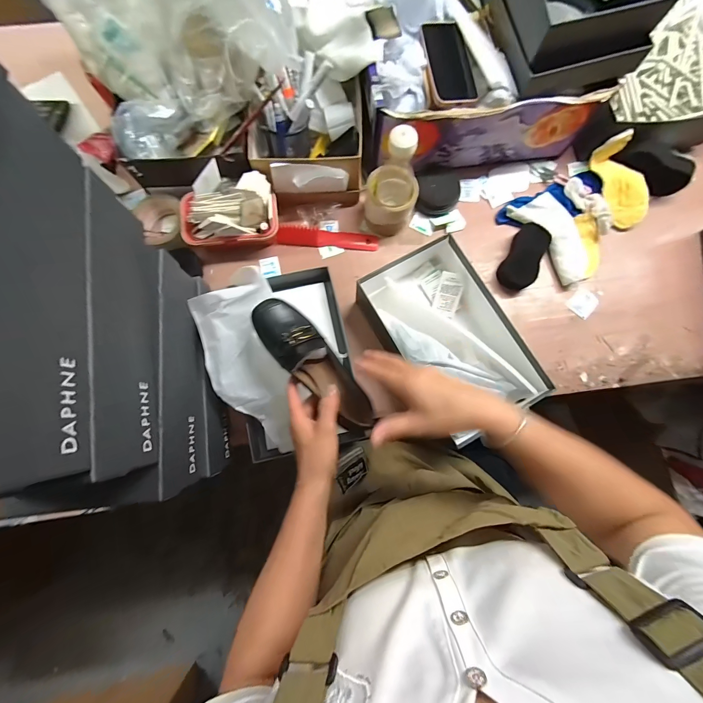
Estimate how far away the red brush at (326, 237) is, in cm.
60.7
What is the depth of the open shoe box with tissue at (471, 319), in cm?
53.9
